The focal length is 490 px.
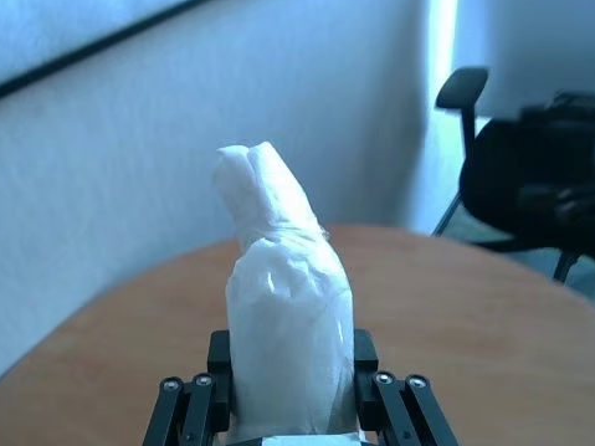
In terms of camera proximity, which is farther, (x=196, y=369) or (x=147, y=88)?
(x=147, y=88)

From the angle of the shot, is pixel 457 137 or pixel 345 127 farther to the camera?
pixel 457 137

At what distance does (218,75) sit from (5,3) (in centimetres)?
28.6

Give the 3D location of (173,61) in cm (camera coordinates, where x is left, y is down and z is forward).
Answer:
(14.5, -18.8, 55.4)

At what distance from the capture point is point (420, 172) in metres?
1.41

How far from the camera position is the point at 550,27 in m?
1.13

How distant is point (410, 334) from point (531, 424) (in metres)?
0.11

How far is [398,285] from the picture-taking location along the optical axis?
0.48m

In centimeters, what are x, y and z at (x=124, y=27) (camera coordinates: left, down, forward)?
(17.1, -19.3, 46.4)

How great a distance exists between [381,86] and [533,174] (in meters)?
0.40

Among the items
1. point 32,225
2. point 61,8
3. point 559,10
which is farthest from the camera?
point 559,10

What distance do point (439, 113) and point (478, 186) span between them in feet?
1.24

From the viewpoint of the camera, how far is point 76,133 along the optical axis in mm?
469

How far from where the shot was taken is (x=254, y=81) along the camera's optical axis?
68.7 centimetres

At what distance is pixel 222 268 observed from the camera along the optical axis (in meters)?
0.53

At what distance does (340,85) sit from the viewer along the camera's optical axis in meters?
0.90

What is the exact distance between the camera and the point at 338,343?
0.15 m

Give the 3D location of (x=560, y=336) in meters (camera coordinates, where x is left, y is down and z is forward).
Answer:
(-0.210, 0.090, 0.406)

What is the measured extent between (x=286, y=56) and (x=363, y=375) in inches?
26.07

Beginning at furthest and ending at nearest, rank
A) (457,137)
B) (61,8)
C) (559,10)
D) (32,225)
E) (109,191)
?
(457,137)
(559,10)
(109,191)
(32,225)
(61,8)

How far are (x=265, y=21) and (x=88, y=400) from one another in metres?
0.53

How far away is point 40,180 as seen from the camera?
0.45 meters

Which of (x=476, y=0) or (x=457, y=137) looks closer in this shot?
(x=476, y=0)
